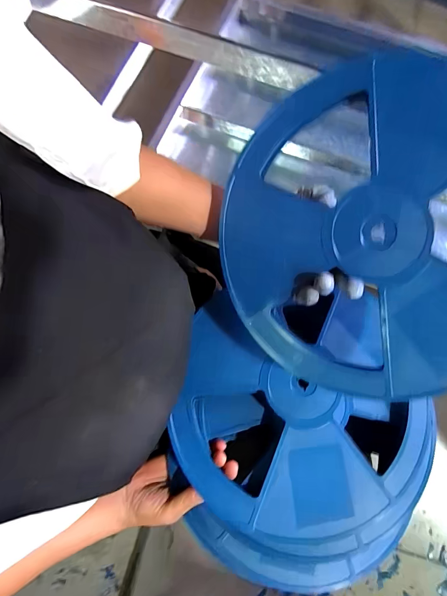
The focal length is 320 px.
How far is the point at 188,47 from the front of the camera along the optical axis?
436 mm

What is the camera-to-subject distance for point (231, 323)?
0.426m

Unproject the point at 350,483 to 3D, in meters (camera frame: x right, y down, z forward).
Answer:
(0.148, 0.211, 0.337)

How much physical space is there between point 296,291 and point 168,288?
0.126 meters

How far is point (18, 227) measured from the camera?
0.216 m

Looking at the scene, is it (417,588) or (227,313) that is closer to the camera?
(227,313)

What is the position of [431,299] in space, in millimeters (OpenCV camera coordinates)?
(200, 2, 271)

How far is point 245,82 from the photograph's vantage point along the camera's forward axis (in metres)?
0.977

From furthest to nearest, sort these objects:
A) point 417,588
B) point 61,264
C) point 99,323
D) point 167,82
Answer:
1. point 167,82
2. point 417,588
3. point 99,323
4. point 61,264

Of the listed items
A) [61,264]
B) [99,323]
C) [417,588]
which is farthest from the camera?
[417,588]

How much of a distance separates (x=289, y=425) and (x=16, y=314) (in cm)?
28.4

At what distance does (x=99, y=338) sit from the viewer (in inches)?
10.30

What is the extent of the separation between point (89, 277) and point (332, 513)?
0.338 metres

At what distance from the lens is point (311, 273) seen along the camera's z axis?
0.313m

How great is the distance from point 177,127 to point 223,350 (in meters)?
0.773

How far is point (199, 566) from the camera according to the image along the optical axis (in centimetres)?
80.2

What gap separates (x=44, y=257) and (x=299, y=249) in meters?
0.216

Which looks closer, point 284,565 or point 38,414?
point 38,414

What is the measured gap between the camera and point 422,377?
0.905 feet

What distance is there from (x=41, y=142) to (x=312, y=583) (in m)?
0.474

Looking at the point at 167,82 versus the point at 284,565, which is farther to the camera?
the point at 167,82

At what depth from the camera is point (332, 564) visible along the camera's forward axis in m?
0.339

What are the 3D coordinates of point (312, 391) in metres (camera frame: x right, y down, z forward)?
(0.116, 0.116, 0.378)
